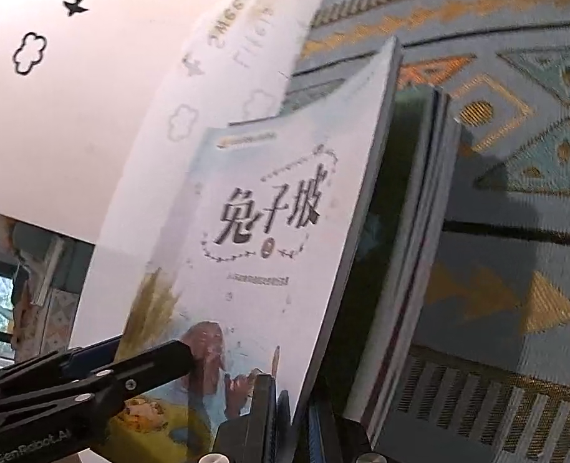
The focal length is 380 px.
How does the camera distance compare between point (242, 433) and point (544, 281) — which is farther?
point (544, 281)

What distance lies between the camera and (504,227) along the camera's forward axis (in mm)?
147

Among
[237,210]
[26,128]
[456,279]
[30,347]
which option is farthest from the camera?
[30,347]

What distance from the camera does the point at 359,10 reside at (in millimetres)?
281

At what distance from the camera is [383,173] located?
14.9 centimetres

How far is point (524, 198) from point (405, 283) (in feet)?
0.229

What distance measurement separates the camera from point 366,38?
26.2 centimetres

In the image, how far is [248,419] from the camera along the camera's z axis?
3.86 inches

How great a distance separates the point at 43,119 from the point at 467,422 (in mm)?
1508

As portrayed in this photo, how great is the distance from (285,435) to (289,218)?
0.089 metres

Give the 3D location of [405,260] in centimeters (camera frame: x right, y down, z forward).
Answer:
(4.3, 1.0, 13.4)

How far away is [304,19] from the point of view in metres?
0.342

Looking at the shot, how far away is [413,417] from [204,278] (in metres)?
0.124

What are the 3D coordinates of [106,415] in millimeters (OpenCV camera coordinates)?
(-72, 71, 127)

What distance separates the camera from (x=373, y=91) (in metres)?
0.142

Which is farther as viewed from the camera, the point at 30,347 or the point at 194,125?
the point at 30,347

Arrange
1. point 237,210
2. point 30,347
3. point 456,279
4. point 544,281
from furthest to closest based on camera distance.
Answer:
point 30,347 > point 237,210 > point 456,279 > point 544,281

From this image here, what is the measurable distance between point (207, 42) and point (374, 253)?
1.753 feet

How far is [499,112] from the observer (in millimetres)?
166

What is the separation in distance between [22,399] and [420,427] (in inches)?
6.86

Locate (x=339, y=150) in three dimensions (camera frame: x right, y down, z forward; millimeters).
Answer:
(22, -33, 152)

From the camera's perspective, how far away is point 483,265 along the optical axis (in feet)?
0.488

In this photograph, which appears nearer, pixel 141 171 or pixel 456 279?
pixel 456 279
